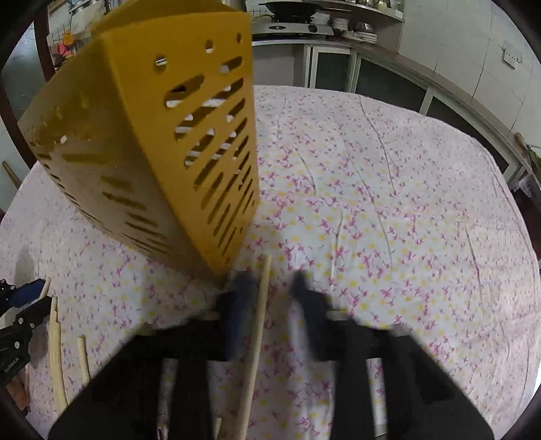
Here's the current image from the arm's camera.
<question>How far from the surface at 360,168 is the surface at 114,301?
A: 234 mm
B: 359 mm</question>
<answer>A: 234 mm</answer>
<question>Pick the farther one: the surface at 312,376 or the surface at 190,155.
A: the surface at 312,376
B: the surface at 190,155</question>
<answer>A: the surface at 312,376</answer>
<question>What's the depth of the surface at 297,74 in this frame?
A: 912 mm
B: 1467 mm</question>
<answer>A: 912 mm</answer>
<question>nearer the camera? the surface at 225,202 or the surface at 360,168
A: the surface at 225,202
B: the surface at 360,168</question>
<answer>A: the surface at 225,202</answer>
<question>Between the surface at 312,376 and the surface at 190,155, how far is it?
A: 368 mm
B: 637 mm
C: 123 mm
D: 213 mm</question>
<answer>C: 123 mm</answer>
